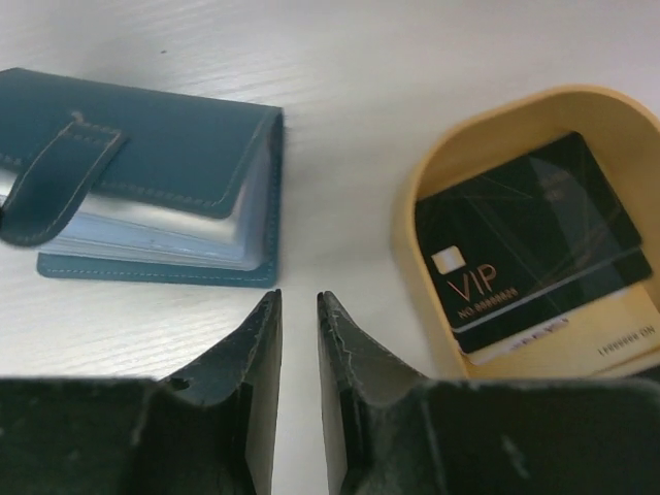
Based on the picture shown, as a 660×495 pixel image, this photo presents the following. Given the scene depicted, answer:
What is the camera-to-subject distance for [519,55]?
0.672 ft

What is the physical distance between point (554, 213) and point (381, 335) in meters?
0.087

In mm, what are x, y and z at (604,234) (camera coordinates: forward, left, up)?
(186, -111, 5)

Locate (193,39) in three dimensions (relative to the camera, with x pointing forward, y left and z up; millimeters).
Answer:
(195, 61, 93)

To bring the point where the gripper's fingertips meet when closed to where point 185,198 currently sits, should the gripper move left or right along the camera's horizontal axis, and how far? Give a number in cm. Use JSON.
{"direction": "left", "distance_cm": 3.2}

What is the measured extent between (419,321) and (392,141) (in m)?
0.080

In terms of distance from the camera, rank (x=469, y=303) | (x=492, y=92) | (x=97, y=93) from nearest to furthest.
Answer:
1. (x=97, y=93)
2. (x=469, y=303)
3. (x=492, y=92)

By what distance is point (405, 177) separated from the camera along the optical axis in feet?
0.656

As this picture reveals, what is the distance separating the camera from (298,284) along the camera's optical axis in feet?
0.642

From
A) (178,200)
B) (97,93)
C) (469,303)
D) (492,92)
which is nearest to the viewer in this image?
(178,200)

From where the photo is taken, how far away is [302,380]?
0.195 meters

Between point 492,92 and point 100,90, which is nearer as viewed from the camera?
point 100,90

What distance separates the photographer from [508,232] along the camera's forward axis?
18.6 centimetres

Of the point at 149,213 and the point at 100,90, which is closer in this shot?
the point at 149,213

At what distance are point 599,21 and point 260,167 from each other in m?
0.171

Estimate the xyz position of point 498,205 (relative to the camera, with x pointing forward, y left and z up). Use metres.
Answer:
(0.187, -0.069, 0.017)

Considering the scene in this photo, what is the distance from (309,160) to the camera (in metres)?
0.197

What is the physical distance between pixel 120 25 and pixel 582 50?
0.208 metres

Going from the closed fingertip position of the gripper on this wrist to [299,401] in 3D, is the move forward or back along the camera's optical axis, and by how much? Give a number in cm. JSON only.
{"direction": "forward", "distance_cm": 4.5}

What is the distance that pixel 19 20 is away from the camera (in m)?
0.190

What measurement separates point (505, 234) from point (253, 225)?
0.103 meters

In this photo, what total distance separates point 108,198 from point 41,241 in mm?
25

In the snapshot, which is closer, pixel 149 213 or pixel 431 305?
pixel 149 213

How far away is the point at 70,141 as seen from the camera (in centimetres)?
13.1

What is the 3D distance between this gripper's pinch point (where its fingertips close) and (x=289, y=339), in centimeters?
5.2

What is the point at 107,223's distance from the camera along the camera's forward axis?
5.48 inches

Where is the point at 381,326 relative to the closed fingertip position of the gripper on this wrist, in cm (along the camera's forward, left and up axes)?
(4.9, -3.3, -1.7)
